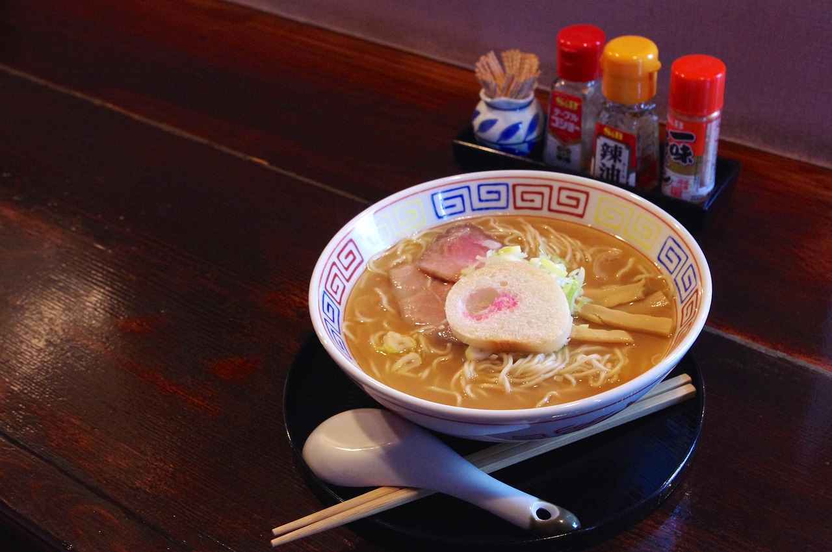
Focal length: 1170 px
**How far off is the spice shaker with yellow cap at (628, 115) from whoever took this picture?**
71.0 cm

**How far off is the chopstick at (481, 460) from whoever took this picture?**
55.9 cm

**How far off is the spot at pixel (17, 415) from whoever took this picture?**
63.5 cm

**How far off is the ramen bowl at (522, 204) from whoever took this picture?**
66.7 cm

